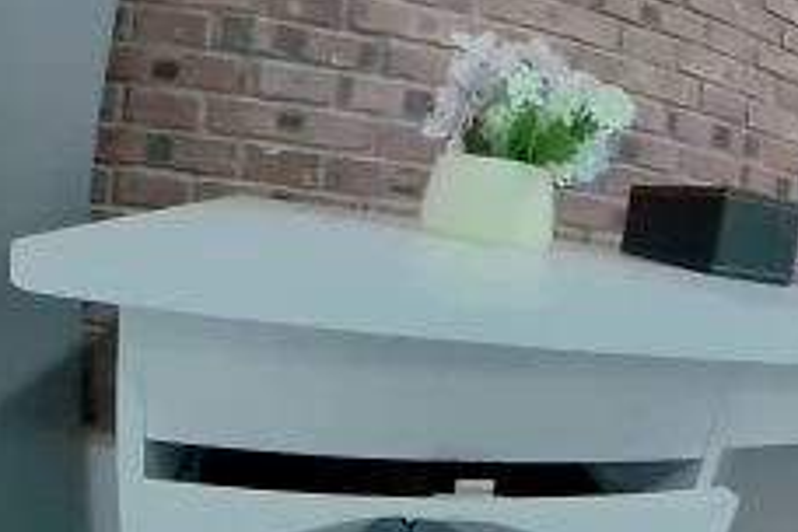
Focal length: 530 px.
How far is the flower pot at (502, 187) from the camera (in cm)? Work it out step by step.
Actual size ≈ 11.9 cm
Opposite edges: (427, 188), (554, 214)
Size in pixels = √((554 − 427)² + (214 − 188)²) = 130 px
Distance = focal length × actual size ÷ size in pixels = 530 × 11.9 ÷ 130 = 48.5 cm
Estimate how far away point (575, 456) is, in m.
0.263
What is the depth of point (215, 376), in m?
0.218
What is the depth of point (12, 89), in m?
0.407
